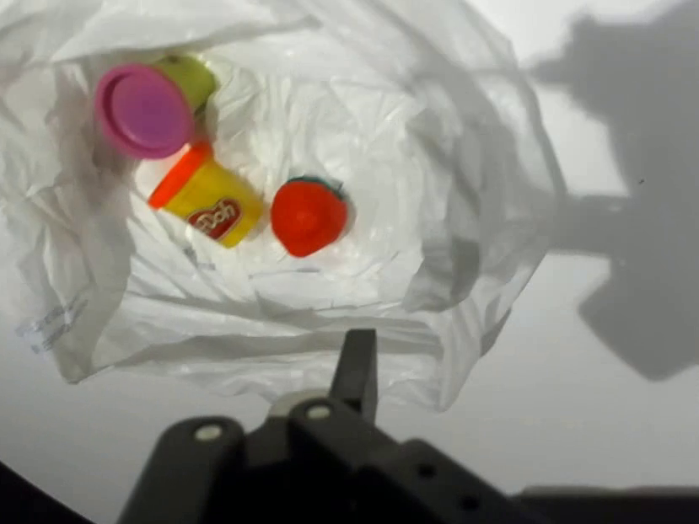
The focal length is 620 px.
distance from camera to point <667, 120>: 33.3 centimetres
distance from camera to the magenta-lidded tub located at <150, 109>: 34.8 centimetres
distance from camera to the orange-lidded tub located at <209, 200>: 38.5 centimetres
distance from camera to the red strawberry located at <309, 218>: 37.7 centimetres
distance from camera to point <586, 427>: 46.1 centimetres
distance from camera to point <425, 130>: 32.1 centimetres
